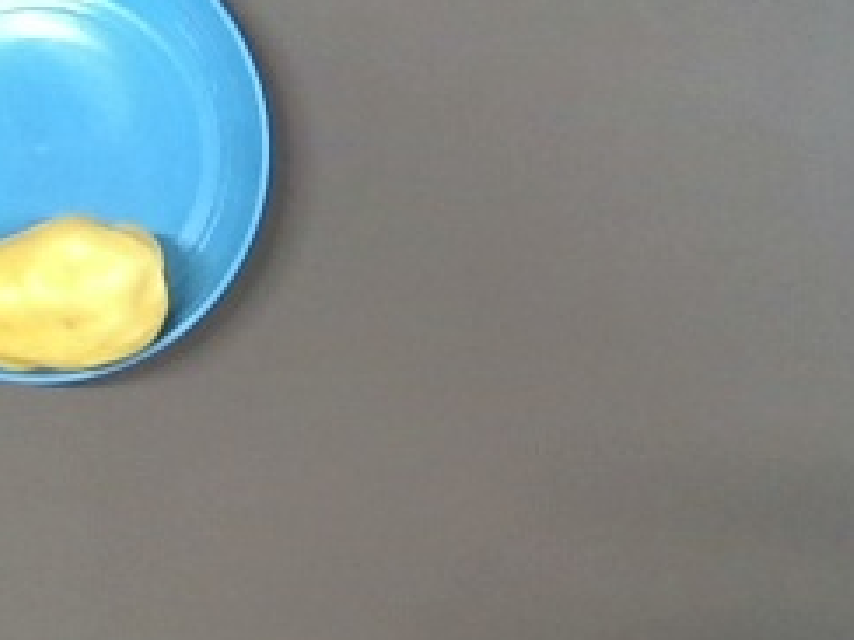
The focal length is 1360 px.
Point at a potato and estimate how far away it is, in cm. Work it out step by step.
Position in the image: (57, 295)
Edges: (57, 218), (57, 368)
Size in pixels = 368 − 218 = 150 px
Real size ≈ 6.1 cm
Distance from the camera = focal length × real size / size in pixels = 1360 × 6.1 / 150 = 55.3 cm
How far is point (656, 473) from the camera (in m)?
0.605
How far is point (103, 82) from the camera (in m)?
0.579
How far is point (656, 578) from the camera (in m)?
0.612
